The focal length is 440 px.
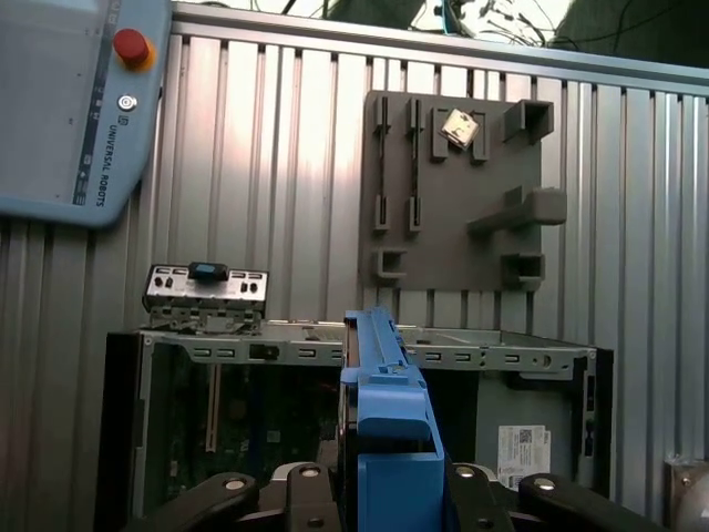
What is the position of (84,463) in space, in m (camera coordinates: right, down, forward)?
(-0.269, 0.191, 0.432)

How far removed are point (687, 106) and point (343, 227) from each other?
46.3cm

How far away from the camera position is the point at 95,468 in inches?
17.04

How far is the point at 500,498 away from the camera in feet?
0.35

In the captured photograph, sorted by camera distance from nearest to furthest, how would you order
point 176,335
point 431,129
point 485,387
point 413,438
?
point 413,438, point 176,335, point 485,387, point 431,129

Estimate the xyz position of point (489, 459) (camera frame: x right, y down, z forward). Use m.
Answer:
(0.101, 0.141, 0.326)

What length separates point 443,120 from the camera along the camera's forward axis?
481 millimetres

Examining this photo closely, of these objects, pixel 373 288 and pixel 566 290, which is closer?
pixel 373 288

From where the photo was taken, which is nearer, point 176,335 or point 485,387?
point 176,335

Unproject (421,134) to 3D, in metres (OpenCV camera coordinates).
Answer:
(0.074, -0.151, 0.482)

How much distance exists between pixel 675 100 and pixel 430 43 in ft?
1.05

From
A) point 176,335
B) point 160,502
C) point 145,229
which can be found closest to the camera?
point 176,335

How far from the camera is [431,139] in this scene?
0.48m

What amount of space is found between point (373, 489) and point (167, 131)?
446mm

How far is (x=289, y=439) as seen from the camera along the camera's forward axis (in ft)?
1.46

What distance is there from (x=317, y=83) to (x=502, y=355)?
346mm

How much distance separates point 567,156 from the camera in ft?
1.70

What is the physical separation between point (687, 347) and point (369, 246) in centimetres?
41.2

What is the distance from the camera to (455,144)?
482 millimetres

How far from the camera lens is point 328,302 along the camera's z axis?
0.47m

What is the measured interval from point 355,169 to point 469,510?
420 millimetres

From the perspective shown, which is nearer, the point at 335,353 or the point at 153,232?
the point at 335,353

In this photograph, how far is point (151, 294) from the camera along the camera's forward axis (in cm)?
32.0
